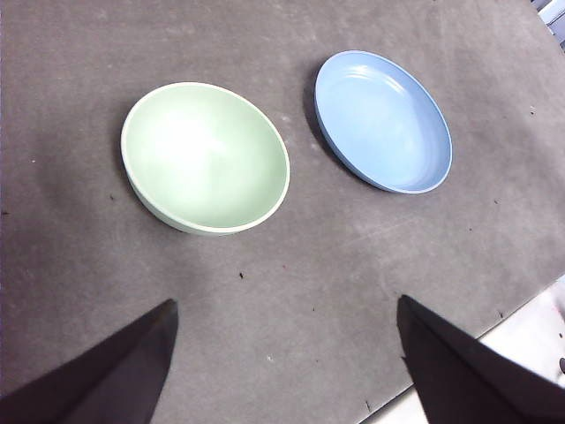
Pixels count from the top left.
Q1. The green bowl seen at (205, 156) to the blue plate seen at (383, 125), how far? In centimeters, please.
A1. ~24.6 centimeters

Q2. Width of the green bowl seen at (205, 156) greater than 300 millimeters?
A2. no

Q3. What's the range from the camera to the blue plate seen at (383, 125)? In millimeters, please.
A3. ~509 millimeters

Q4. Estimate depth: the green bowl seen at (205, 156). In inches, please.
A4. ~14.7 inches

